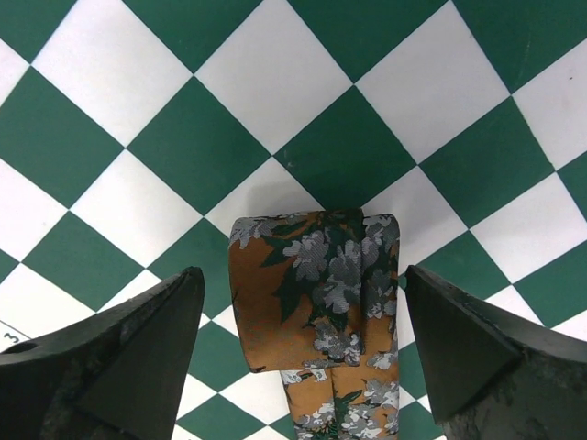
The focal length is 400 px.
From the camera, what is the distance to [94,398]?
0.07 m

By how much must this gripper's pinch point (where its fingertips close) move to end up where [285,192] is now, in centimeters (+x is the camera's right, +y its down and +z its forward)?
(-0.7, -3.0, 0.0)

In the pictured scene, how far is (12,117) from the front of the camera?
138mm

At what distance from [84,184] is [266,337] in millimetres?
89

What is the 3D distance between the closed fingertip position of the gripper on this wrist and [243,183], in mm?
40

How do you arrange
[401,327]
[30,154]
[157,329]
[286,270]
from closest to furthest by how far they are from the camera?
[157,329]
[286,270]
[30,154]
[401,327]

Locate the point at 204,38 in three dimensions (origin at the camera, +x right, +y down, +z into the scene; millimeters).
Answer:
(-28, -57, 124)

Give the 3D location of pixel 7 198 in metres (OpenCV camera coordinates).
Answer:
(-0.109, -0.008, 0.153)

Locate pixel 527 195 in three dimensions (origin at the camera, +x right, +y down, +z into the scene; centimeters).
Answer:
(8.9, -0.9, 14.8)

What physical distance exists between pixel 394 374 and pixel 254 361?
8.1 centimetres

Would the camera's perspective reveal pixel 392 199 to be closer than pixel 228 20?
No

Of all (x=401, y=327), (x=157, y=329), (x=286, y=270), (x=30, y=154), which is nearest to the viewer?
(x=157, y=329)

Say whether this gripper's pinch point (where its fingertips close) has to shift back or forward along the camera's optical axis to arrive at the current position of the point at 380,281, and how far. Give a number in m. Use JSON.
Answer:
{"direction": "back", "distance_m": 0.027}

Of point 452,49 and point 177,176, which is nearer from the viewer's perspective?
point 452,49

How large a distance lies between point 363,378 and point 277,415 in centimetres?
6.5

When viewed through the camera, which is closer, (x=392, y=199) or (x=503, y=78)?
(x=503, y=78)

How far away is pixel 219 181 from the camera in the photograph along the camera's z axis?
0.485 feet

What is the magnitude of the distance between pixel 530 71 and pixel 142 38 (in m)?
0.12

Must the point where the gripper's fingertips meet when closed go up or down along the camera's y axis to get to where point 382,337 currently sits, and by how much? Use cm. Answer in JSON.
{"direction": "down", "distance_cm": 1.9}

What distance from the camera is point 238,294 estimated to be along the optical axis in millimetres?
125

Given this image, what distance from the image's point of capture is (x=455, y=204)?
0.15 m

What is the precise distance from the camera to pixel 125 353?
0.279 ft

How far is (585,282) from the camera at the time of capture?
16.7 cm

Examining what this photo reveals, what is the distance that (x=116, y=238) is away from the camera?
161 mm

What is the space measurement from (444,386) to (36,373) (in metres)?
0.09

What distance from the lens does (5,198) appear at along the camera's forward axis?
0.503ft

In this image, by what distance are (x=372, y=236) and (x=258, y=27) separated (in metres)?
0.07
